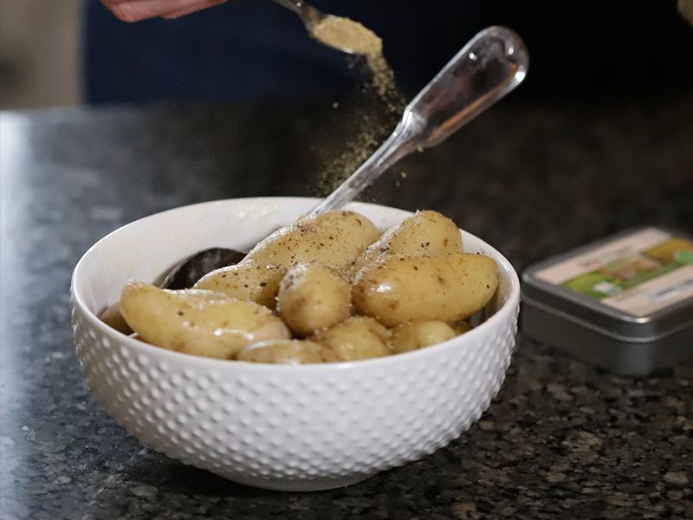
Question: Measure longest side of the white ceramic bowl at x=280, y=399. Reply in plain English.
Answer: Looks like 6.8 inches.

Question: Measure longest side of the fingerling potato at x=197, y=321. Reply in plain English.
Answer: Looks like 2.8 inches.

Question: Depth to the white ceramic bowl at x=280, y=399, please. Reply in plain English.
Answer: About 27.3 inches.

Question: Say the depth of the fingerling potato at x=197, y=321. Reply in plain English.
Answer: Somewhere near 28.3 inches.

